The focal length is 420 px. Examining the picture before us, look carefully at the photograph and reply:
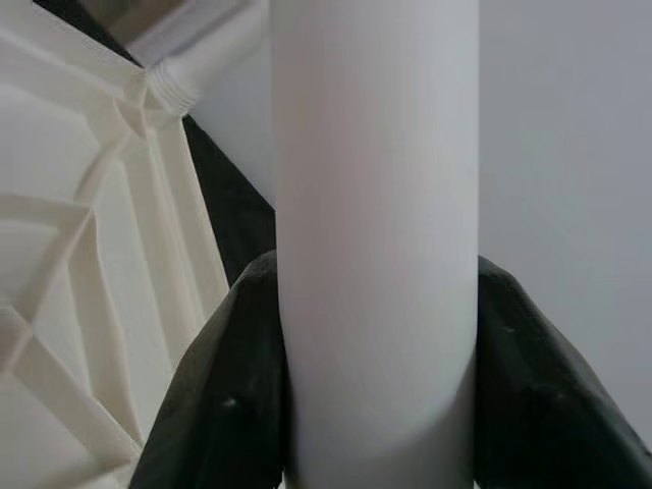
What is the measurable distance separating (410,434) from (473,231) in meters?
0.03

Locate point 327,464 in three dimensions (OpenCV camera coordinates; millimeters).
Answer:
(-1, 33, 61)

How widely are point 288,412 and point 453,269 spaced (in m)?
0.03

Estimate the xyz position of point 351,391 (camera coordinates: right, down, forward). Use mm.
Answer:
(3, 22, 59)

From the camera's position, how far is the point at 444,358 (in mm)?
61

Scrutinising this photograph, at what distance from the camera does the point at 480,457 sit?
0.204 ft

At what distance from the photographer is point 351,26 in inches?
2.30

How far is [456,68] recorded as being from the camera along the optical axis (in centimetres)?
6.2

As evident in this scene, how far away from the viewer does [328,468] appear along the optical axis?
6.1 cm

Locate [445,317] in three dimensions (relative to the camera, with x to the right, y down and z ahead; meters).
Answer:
(0.017, 0.011, 0.061)

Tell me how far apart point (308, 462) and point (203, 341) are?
0.080 feet

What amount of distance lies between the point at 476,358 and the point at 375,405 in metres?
0.02

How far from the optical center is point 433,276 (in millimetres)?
60

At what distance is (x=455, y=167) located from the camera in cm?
6.3

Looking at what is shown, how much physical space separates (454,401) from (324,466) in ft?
0.07

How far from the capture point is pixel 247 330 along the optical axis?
0.06 m

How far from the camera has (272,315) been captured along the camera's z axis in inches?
2.61

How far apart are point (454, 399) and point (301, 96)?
51mm
